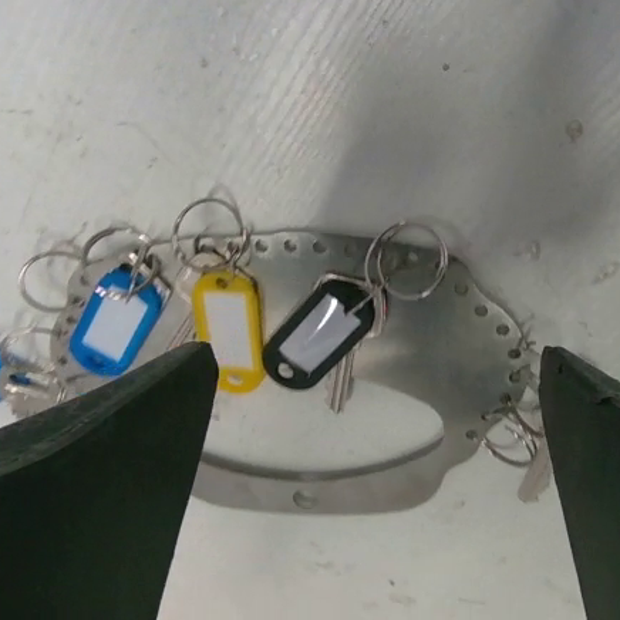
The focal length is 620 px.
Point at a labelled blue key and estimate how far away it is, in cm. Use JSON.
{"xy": [115, 322], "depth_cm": 21.7}
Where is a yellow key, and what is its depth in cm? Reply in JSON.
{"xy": [229, 329], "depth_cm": 21.0}
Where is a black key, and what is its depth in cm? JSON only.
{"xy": [314, 336], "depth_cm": 20.6}
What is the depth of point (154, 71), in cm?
17.7
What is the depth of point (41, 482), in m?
0.078
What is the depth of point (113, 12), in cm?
17.1
